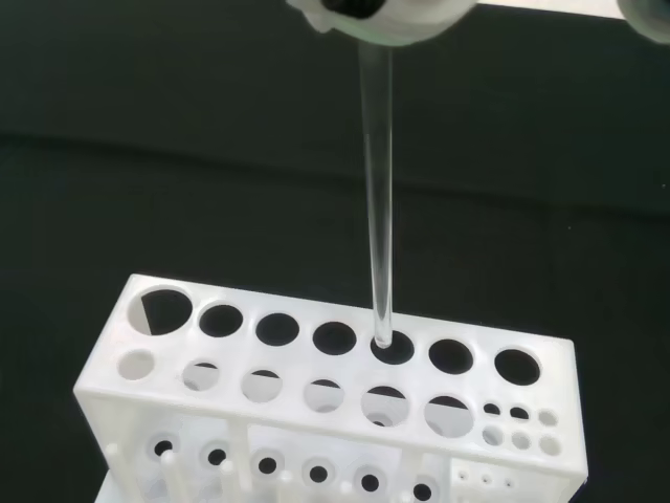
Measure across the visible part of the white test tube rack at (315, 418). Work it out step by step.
Real span ≈ 22.9 cm
Edges: (74, 388), (578, 388)
Apparent span = 578 − 74 = 504 px
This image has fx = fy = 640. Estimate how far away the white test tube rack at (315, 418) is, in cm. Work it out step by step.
Distance = focal length × real span ÷ apparent span = 640 × 22.9 ÷ 504 = 29.1 cm
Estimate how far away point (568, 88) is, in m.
0.635
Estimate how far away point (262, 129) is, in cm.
56.6
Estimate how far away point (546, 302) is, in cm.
44.7
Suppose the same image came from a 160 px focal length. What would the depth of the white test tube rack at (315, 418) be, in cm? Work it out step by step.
Distance = focal length × real span ÷ apparent span = 160 × 22.9 ÷ 504 = 7.3 cm
